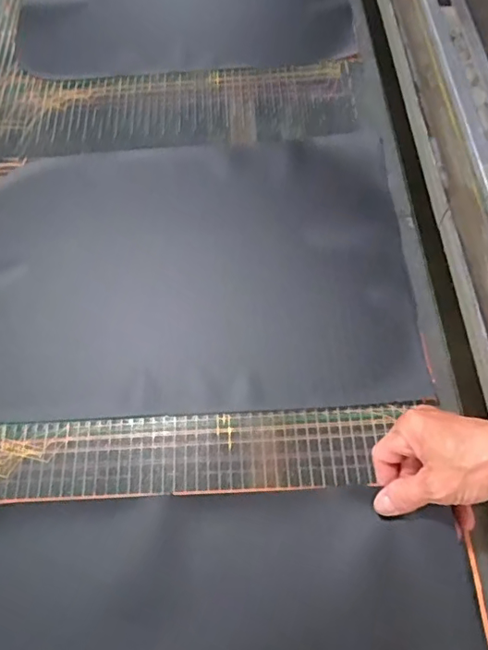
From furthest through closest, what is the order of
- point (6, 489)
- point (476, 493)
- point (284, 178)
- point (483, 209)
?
point (284, 178) → point (483, 209) → point (6, 489) → point (476, 493)

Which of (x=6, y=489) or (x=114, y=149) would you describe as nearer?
(x=6, y=489)

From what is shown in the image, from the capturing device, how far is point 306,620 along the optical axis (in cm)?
47.7

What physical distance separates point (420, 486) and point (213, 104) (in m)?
0.507

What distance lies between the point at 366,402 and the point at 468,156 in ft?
1.020

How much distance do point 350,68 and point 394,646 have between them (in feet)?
2.086

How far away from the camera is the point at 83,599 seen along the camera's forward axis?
0.465m

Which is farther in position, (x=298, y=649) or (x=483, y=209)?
(x=483, y=209)

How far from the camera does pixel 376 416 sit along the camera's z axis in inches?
18.65

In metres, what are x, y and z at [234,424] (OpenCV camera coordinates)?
(-0.009, 0.090, 0.478)

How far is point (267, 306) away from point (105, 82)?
393 millimetres

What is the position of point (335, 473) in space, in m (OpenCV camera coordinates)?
(0.080, 0.128, 0.457)

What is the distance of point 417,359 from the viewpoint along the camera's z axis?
1.596ft

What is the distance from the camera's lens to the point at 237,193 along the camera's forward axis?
0.589 m

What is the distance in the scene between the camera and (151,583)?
48.0 cm

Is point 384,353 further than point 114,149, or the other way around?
point 114,149

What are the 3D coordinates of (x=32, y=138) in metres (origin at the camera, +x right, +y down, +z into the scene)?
(-0.268, -0.237, 0.637)

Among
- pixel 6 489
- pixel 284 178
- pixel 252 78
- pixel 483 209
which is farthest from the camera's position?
pixel 252 78

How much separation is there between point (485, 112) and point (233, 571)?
0.574 meters

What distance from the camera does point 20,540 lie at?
0.469 metres

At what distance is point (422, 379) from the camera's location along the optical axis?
1.564 feet

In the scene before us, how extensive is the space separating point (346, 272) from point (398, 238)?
0.070m

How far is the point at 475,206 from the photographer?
0.549m
